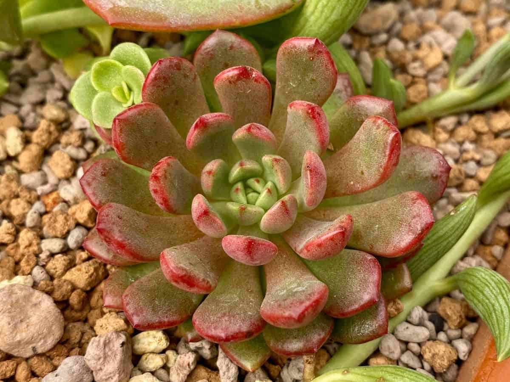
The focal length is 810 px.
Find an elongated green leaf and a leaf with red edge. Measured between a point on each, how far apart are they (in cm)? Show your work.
Elongated green leaf: pixel (443, 237), depth ≈ 18.2 cm
Leaf with red edge: pixel (406, 178), depth ≈ 18.1 cm
Difference in the image plane ≈ 1.6 cm
Depth difference = 18.2 - 18.1 = 0.1 cm
Distance = √(difference in the image plane² + depth difference²) = √(1.6² + 0.1²) = 1.6 cm
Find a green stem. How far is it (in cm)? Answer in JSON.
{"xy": [60, 21], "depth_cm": 20.3}
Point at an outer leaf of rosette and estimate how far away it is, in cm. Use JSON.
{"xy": [388, 222], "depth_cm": 17.0}
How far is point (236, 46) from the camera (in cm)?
18.2
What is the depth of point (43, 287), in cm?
18.3
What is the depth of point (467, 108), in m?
0.217
